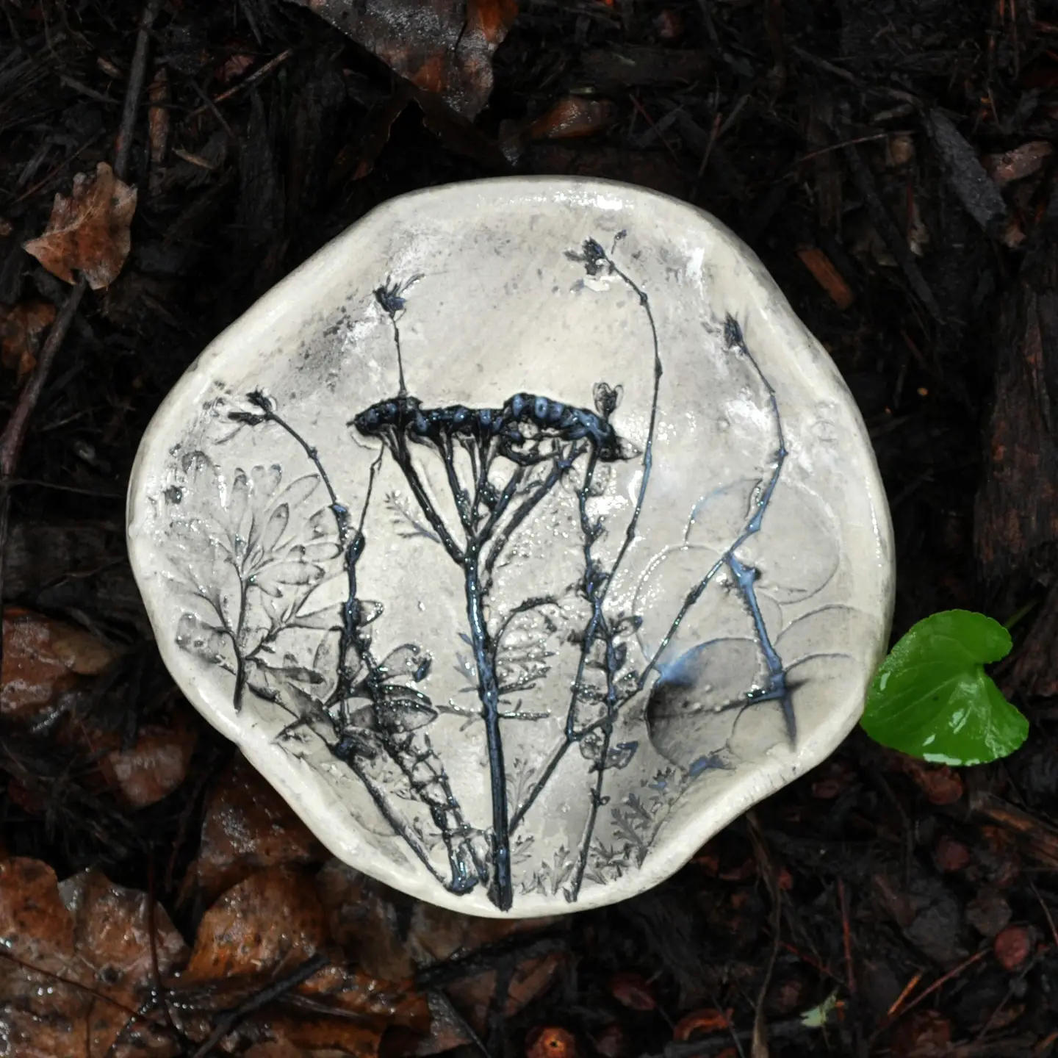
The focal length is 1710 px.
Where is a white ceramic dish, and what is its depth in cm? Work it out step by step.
Pixel: (519, 543)
Endpoints: (134, 495), (890, 591)
Apparent size = sqrt((890 - 134)^2 + (591 - 495)^2) = 762 px
Actual size: about 14.2 cm
Depth = focal length * actual size / apparent size = 1710 * 14.2 / 762 = 31.9 cm
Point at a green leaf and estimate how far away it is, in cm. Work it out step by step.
Pixel: (945, 692)
Endpoints: (937, 762), (956, 610)
Apparent size = sqrt((956 - 937)^2 + (762 - 610)^2) = 153 px
Actual size: about 2.9 cm
Depth = focal length * actual size / apparent size = 1710 * 2.9 / 153 = 32.4 cm
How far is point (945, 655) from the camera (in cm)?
31.8
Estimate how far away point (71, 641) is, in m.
0.36
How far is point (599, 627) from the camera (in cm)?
32.7
